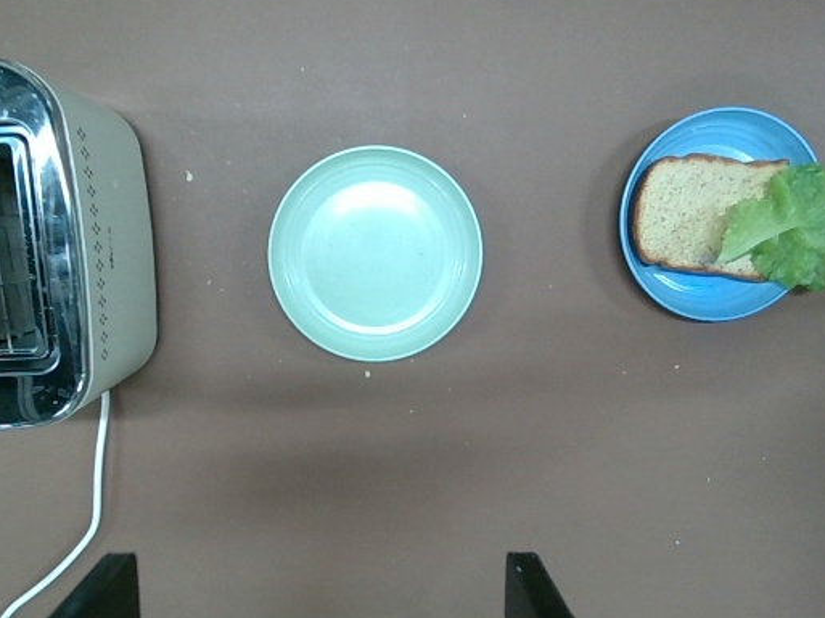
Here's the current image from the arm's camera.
Operator: In image coordinates where x increases rightward, what sign, positive or negative, does the horizontal displacement from the toaster located at <39, 169> to the slice located at <689, 193> have?
Robot: Positive.
Operator: Seen from the camera, is the motion right or left when the hand shifts sideways from where the slice located at <689, 193> is to where the toaster located at <39, 169> is?
Robot: Left.
